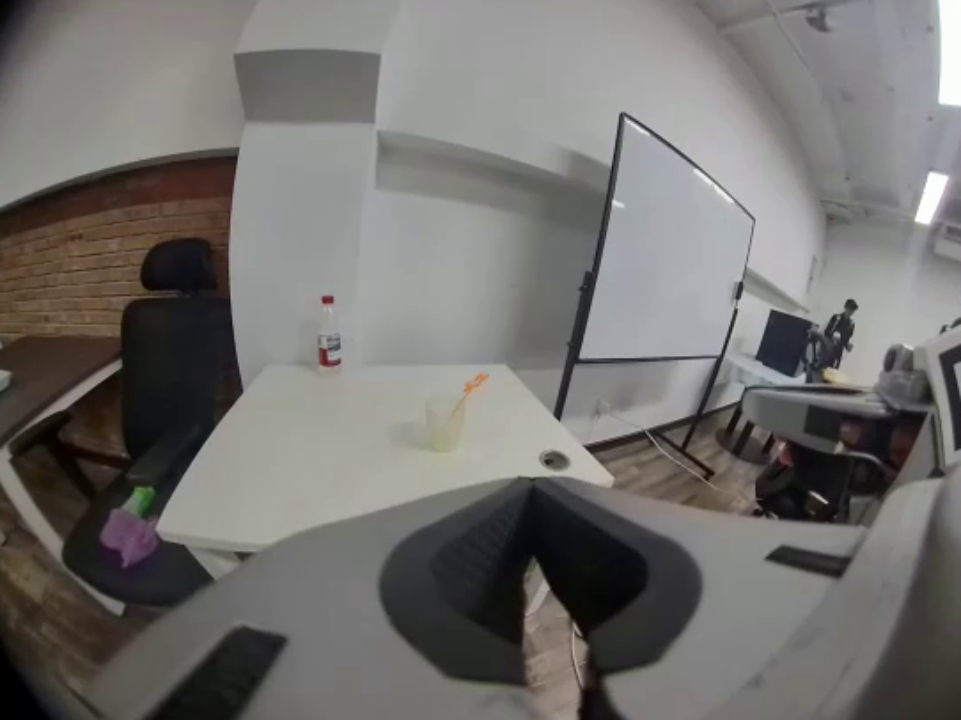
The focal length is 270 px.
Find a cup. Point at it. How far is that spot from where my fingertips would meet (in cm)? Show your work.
Where the fingertips would meet: at (529, 472), depth ≈ 11.0 cm
Cup: at (442, 408), depth ≈ 51.1 cm
Forward = object depth - fingertip depth = 51.1 - 11.0 = 40.1 cm
Right of the fingertips ≈ -14.3 cm
Down from the fingertips ≈ 6.4 cm
Straight-line distance = √(forward² + right² + down²) = √(40.1² + (-14.3)² + 6.4²) = 43.1 cm
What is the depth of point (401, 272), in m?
0.869
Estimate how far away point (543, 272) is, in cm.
107.2
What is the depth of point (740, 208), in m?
1.010
